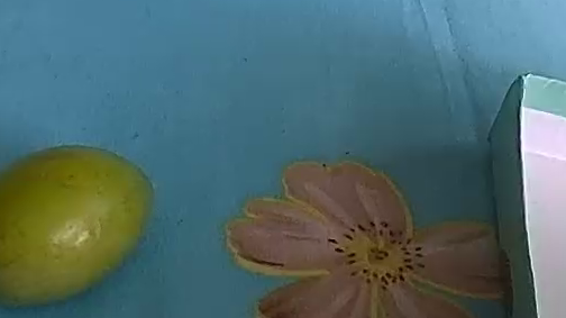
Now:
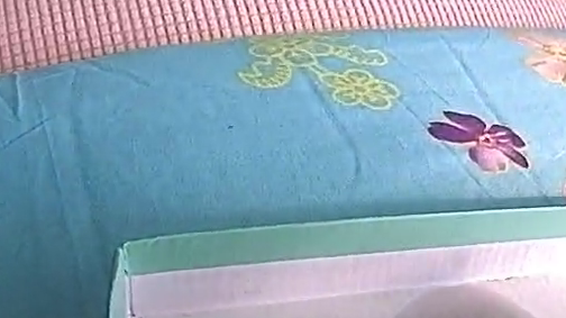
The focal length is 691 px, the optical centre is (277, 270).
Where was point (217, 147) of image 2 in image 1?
[557, 32]
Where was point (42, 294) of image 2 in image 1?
[412, 102]
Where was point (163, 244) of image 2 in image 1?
[555, 87]
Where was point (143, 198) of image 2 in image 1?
[499, 52]
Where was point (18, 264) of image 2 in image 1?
[389, 71]
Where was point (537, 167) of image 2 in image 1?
out of view
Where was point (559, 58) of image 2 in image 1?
out of view
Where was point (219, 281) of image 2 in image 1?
out of view
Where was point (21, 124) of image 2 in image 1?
out of view
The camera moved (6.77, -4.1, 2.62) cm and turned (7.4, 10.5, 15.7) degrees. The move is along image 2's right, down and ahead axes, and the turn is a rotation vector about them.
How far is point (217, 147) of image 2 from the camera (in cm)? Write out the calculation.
Same point in image 1: (557, 32)
Lens distortion: too large to triangulate
Depth ~ 27.7 cm
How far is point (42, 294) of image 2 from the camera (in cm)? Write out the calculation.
Same point in image 1: (412, 102)
Lens distortion: too large to triangulate
Depth ~ 21.8 cm
